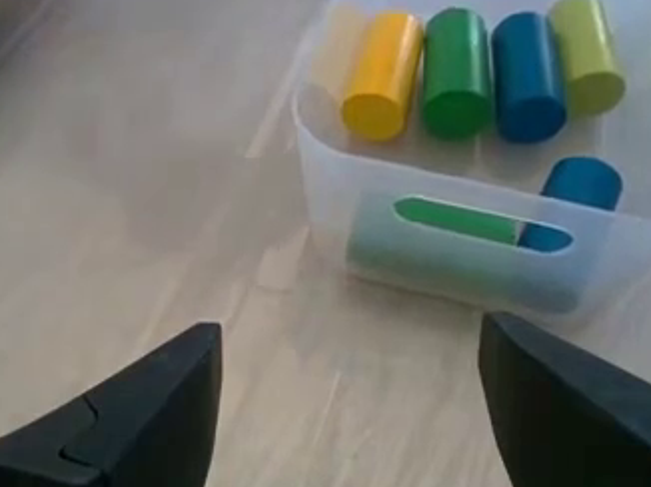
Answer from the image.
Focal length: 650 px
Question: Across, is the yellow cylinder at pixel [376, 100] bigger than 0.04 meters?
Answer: no

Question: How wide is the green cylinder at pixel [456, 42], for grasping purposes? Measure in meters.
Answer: 0.029 meters

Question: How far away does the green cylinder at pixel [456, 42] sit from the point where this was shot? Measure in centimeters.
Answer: 30.0 centimeters

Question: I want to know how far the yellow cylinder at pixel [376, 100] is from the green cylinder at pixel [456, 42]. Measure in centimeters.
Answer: 5.2 centimeters

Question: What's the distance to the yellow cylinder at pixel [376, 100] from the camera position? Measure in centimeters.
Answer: 28.5 centimeters

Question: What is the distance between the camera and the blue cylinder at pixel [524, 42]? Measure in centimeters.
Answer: 29.9 centimeters

